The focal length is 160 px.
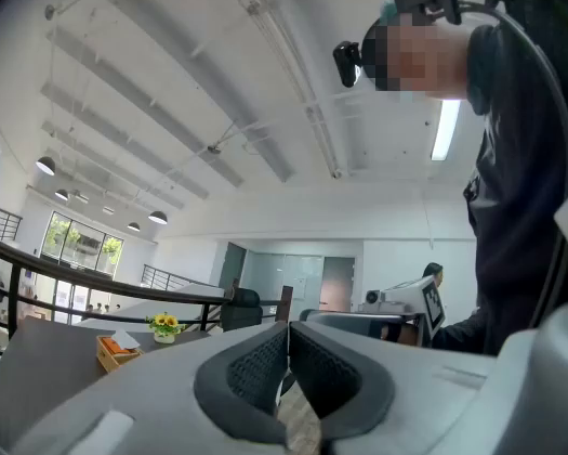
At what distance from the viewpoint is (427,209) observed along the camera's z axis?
2110 millimetres

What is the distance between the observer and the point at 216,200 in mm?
4792

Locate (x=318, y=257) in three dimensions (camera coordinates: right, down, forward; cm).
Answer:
(101.1, 86.4, 463.6)

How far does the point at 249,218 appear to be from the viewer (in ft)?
12.662

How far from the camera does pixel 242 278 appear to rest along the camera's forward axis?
17.230 feet

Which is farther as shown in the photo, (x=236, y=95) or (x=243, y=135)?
(x=243, y=135)

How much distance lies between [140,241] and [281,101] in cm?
703.7

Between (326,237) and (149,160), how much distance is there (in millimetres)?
4682

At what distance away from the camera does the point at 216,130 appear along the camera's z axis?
283.0 cm

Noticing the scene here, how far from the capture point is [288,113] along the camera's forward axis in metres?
2.289

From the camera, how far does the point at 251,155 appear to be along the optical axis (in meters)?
3.300

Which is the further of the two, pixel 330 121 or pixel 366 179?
pixel 366 179

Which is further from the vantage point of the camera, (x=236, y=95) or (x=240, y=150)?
(x=240, y=150)

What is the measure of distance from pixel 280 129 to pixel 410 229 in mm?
2662

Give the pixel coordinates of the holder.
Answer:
[119,350]

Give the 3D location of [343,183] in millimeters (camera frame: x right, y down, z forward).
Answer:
(1151, -873, 3051)

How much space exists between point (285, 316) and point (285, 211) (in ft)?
6.765

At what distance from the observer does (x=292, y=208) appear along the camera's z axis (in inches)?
132.81
